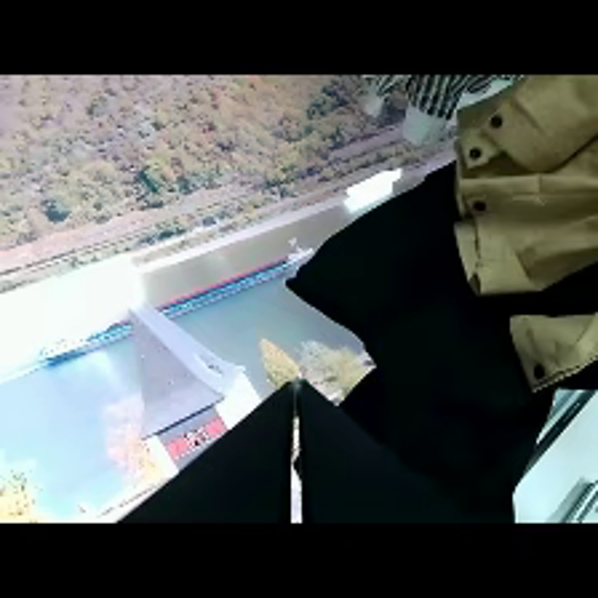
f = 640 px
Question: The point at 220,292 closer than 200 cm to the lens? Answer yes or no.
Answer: Yes.

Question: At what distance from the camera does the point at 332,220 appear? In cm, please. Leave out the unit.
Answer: 85.7

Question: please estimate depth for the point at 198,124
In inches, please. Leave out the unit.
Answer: 31.1

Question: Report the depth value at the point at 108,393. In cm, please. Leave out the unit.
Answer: 61.6

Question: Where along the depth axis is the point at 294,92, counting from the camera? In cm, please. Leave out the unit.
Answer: 91.1

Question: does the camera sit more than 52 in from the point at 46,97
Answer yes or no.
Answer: No.

